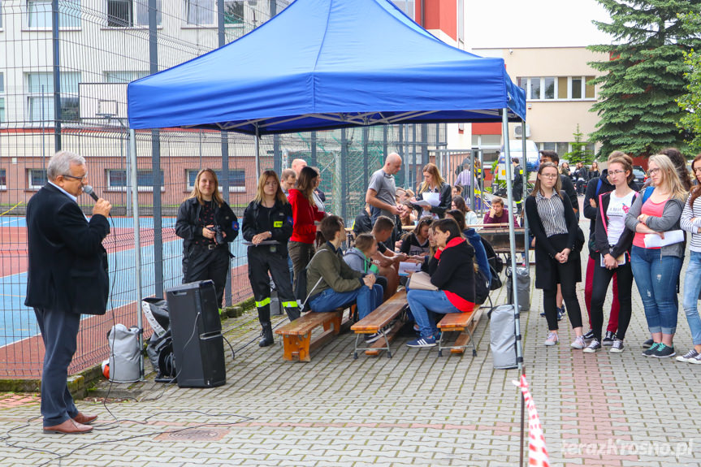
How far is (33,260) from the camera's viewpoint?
18.5 ft

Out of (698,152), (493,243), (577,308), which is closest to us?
(577,308)

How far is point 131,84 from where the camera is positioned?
7500 mm

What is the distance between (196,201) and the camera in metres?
8.32

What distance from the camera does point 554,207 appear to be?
8.09 m

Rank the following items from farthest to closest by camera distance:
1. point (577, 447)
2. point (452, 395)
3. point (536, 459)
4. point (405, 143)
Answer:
1. point (405, 143)
2. point (452, 395)
3. point (577, 447)
4. point (536, 459)

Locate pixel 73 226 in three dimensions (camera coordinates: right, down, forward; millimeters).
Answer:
(-1929, -51, 5578)

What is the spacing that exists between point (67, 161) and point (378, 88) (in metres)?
2.71

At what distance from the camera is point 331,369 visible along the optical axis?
770 cm

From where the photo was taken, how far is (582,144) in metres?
49.0

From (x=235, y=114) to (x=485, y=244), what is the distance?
4012 millimetres

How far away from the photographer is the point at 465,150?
21.5 m

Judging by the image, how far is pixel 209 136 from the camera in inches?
402

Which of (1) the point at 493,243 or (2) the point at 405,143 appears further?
(2) the point at 405,143

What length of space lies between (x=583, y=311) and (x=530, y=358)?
2822 mm

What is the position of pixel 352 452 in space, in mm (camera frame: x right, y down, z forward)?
(16, 1414, 5164)

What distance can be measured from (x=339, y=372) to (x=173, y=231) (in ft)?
9.17

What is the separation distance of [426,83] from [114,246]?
3341 millimetres

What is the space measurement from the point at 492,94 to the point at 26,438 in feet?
15.0

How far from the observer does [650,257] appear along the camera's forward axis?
24.7ft

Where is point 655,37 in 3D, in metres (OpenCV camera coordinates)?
(15.00, -9.64, 39.44)

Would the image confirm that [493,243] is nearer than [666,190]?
No

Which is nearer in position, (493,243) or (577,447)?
(577,447)
